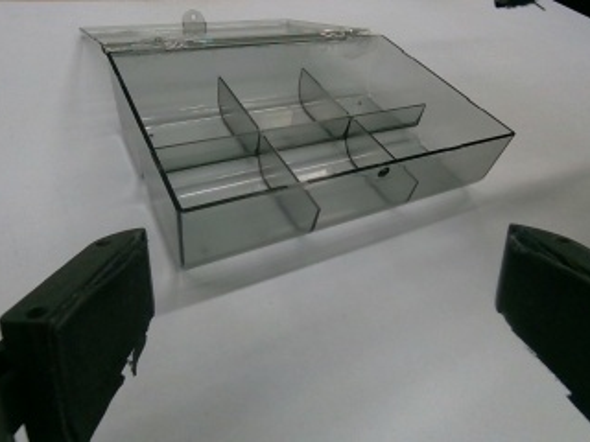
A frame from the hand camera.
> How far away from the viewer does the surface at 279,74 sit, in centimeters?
Approximately 25.9 cm.
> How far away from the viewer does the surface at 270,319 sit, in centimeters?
Approximately 16.3 cm.
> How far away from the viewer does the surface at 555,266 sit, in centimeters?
Approximately 7.0 cm.
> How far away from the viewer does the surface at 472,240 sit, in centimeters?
Approximately 21.7 cm.
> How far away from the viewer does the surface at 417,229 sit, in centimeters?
Approximately 21.5 cm.
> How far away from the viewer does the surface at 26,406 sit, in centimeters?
Approximately 5.8 cm.
